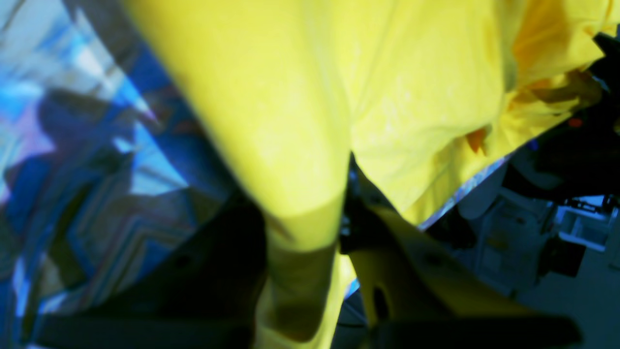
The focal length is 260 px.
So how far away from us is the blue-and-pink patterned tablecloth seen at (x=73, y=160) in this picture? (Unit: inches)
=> 3.0 in
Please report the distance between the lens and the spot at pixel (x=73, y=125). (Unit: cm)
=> 7.6 cm
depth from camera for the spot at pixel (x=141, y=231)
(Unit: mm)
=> 93 mm
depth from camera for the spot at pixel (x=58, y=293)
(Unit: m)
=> 0.083 m
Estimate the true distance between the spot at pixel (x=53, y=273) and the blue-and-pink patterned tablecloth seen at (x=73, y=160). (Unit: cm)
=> 3.7 cm
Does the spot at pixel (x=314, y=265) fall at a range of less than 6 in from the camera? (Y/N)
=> Y
